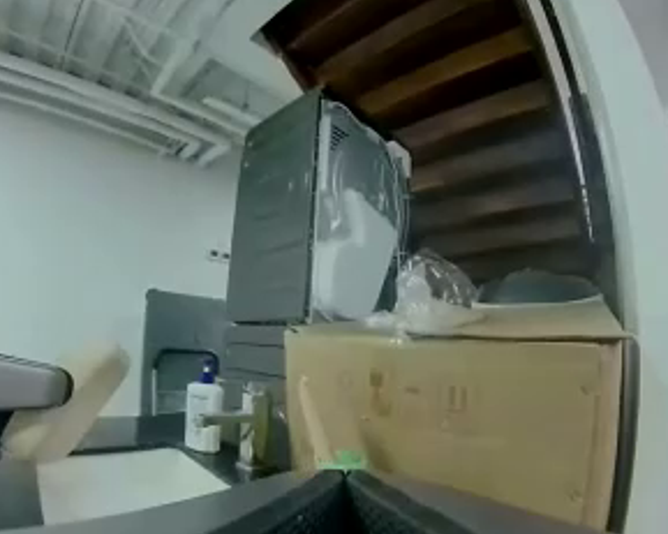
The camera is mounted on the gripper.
Looking at the spot at 149,391 and the soap dish @ 77,389, the camera sits closer to the soap dish @ 77,389.
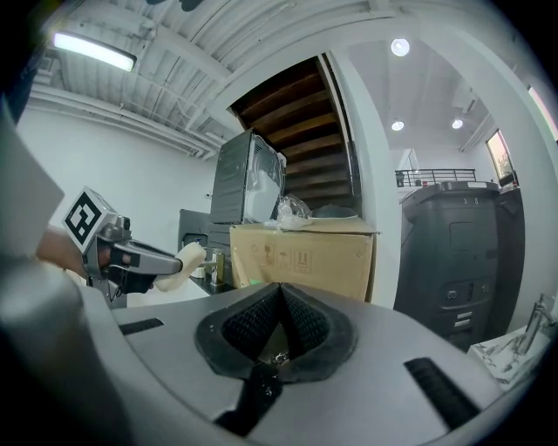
Looking at the spot at 237,235 and the dish @ 185,259, the camera sits closer to the dish @ 185,259.
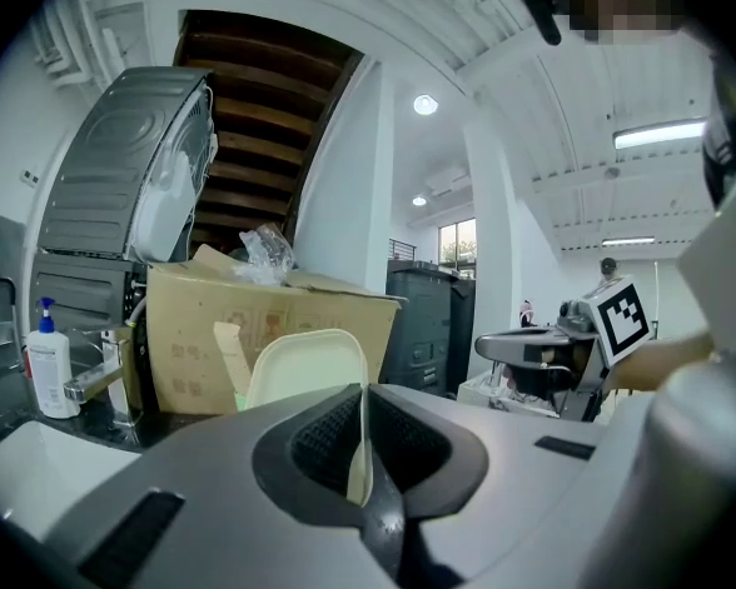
Looking at the spot at 324,116 and the spot at 239,352, the camera sits closer to the spot at 239,352.
